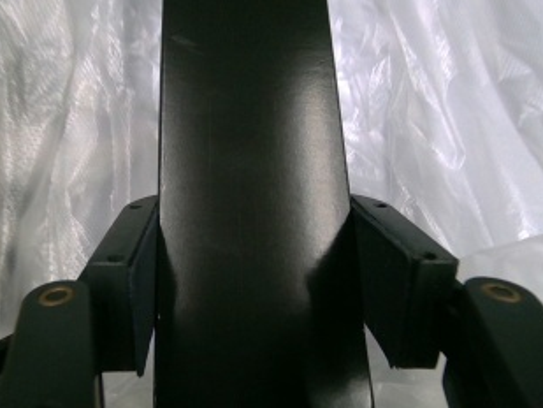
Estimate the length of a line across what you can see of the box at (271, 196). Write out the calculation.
True size ≈ 4.1 cm
Edge pixels: (160, 196), (348, 196)
Size in pixels = 348 − 160 = 188 px
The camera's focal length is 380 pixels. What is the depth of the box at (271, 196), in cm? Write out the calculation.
Depth = focal length × true size / size in pixels = 380 × 4.1 / 188 = 8.3 cm
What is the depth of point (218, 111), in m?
0.086
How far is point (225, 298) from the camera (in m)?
0.076
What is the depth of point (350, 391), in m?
0.074
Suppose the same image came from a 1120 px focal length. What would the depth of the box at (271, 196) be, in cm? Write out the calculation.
Depth = focal length × true size / size in pixels = 1120 × 4.1 / 188 = 24.4 cm
